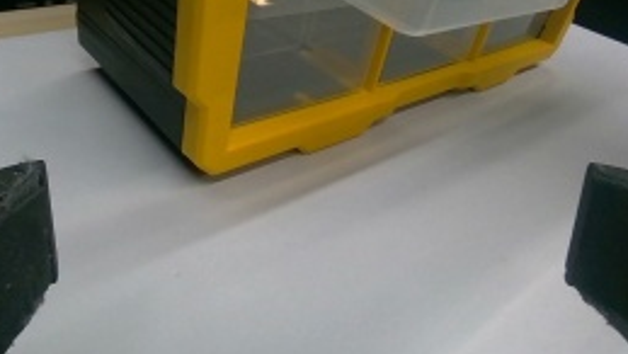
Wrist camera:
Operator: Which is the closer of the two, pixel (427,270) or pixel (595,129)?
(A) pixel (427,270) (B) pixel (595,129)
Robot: (A)
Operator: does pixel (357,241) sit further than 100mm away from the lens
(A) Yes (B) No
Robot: (A)
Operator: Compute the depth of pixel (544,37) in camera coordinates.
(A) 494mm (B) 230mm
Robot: (A)
